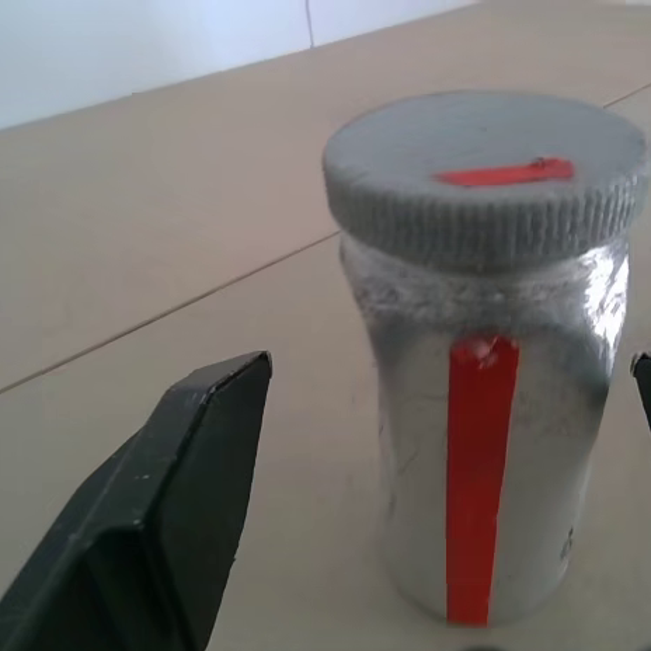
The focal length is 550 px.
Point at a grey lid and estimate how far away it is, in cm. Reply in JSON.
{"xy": [383, 160], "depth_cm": 7.5}
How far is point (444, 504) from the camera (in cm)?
10.3
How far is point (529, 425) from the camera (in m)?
0.089
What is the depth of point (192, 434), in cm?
6.8
